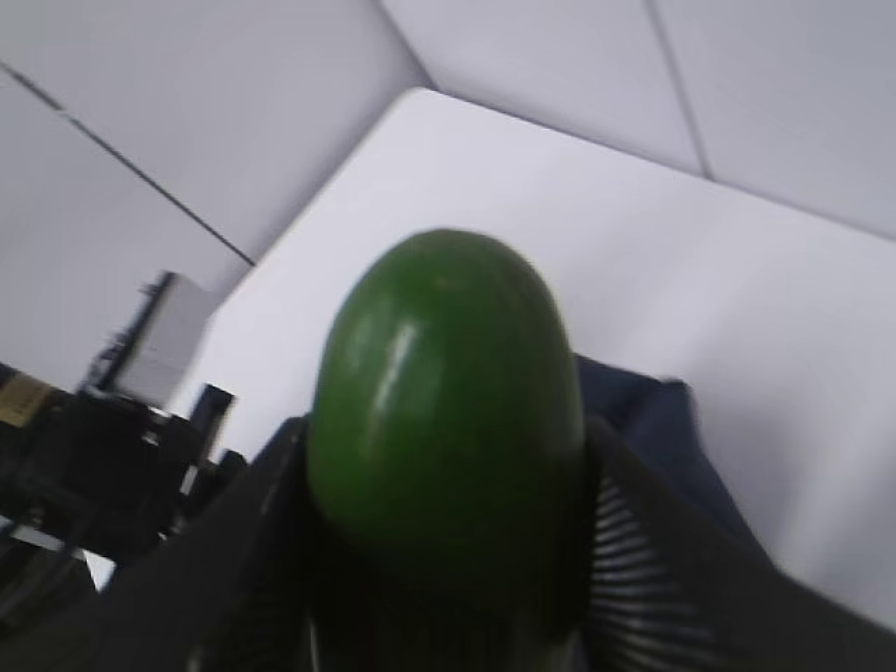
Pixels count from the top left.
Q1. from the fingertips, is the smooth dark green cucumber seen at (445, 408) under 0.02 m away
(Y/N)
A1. N

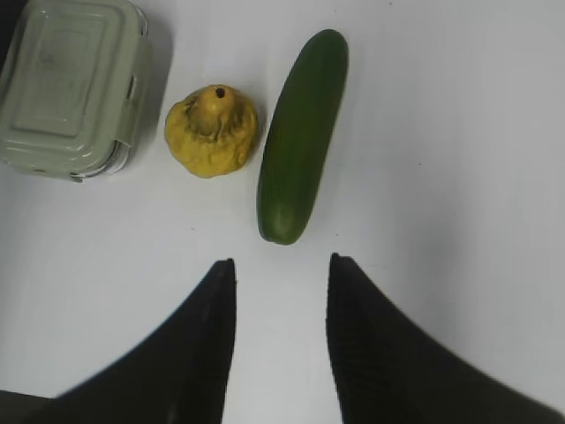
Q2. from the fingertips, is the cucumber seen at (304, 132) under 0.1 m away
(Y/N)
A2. N

